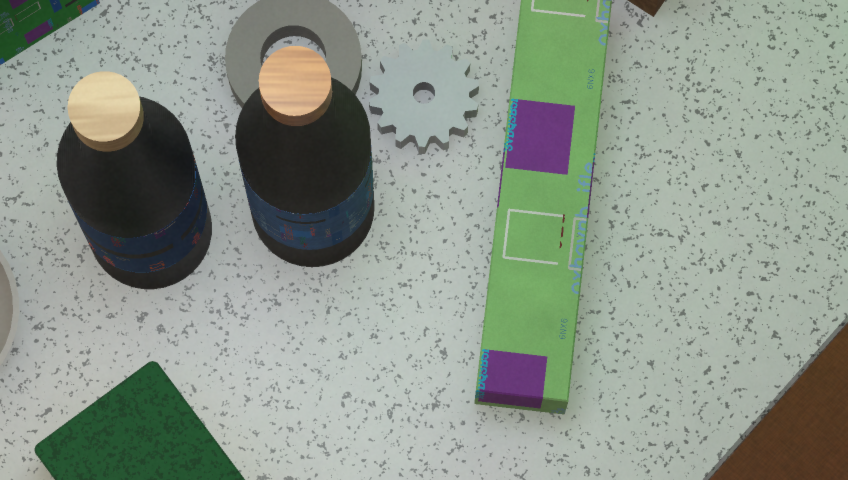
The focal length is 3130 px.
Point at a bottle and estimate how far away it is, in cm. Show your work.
Position in the image: (306, 160)
Edge pixels: (239, 161), (371, 151)
Span in the image = sqrt((371 - 239)**2 + (161 - 151)**2) = 132 px
Physical span ~ 5.9 cm
Distance from the camera = focal length * physical span / span in the image = 3130 * 5.9 / 132 = 139.9 cm
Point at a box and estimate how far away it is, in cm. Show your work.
Position in the image: (543, 205)
Edge pixels: (498, 197), (588, 207)
Span in the image = sqrt((588 - 498)**2 + (207 - 197)**2) = 91 px
Physical span ~ 4.3 cm
Distance from the camera = focal length * physical span / span in the image = 3130 * 4.3 / 91 = 147.9 cm
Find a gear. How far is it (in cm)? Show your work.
Position in the image: (417, 78)
Edge pixels: (421, 153), (426, 39)
Span in the image = sqrt((426 - 421)**2 + (153 - 39)**2) = 114 px
Physical span ~ 5.6 cm
Distance from the camera = focal length * physical span / span in the image = 3130 * 5.6 / 114 = 153.8 cm
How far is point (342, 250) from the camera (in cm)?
149.4
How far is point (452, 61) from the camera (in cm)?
152.0
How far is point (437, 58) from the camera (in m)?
1.520
